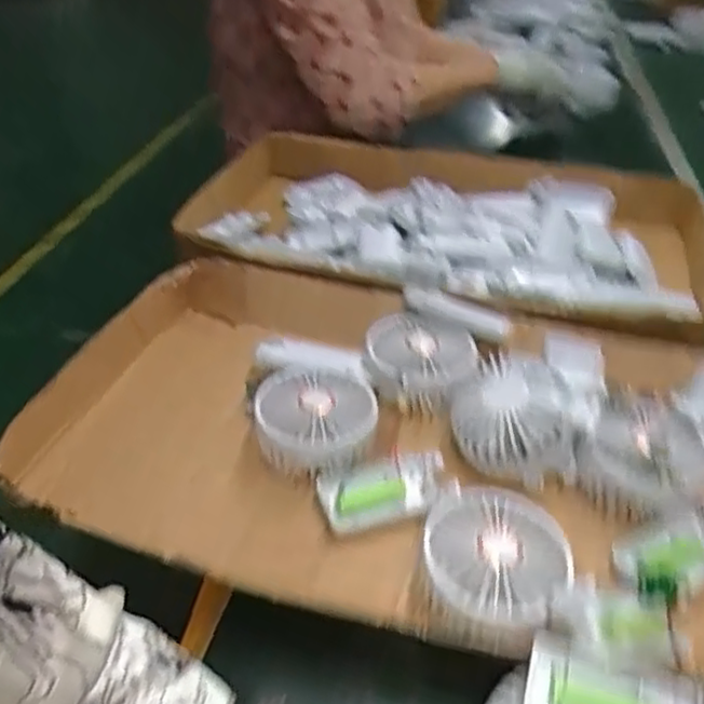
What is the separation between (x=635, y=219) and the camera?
3.142 ft

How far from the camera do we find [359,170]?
36.69 inches

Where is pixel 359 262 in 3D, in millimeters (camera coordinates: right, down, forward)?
(7, -84, 706)

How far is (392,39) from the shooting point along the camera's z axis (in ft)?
3.747

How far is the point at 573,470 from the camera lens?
20.53 inches

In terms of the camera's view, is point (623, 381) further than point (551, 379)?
Yes

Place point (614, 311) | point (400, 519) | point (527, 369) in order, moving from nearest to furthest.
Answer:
1. point (400, 519)
2. point (527, 369)
3. point (614, 311)

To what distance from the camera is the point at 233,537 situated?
0.552 metres

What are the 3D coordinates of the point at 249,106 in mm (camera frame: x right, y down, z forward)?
(-142, -341, 1039)

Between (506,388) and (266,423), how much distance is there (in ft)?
0.568

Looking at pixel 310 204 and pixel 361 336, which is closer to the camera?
pixel 361 336

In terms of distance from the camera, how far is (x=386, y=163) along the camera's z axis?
2.965ft

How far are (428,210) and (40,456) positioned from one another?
0.468 meters

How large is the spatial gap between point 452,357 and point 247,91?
1.980 ft

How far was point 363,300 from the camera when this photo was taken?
663 mm

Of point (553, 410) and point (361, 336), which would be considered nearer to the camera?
point (553, 410)

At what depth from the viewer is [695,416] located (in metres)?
0.526

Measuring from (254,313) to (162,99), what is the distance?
831 millimetres

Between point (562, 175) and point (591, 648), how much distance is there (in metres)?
0.619

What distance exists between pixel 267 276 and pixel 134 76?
88.1cm

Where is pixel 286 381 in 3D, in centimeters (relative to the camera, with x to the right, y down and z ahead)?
(-4.9, 2.2, 56.5)

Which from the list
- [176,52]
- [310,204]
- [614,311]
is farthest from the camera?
[176,52]

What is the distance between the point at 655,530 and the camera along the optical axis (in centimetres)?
50.2
